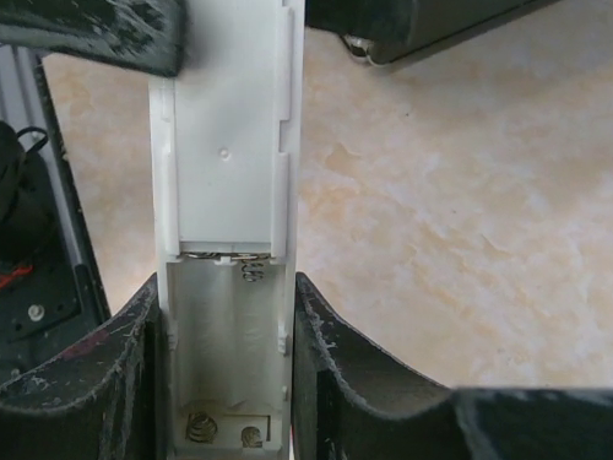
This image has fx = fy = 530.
Question: is the camera less than 0.05 m away from the surface at [351, 388]
Answer yes or no.
Answer: no

Question: So how far away from us is the surface at [596, 169] in this picture, in m? Reply in plain English.
Answer: 0.458 m, roughly.

Question: Which is the far one, the surface at [237, 233] or the surface at [91, 199]? Reply in plain English.
Answer: It's the surface at [91, 199].

Question: Which is at a greater distance from the camera, the surface at [428, 30] or the surface at [23, 53]? Reply in plain English.
Answer: The farther one is the surface at [23, 53].

Question: How far from the camera would you say the surface at [79, 162] is, in m? Reply in plain English.
Answer: 0.528 m, roughly.

Question: distance the surface at [428, 30] and the surface at [79, 162]
[m] Reply in plain English.
Answer: Just about 0.362 m.

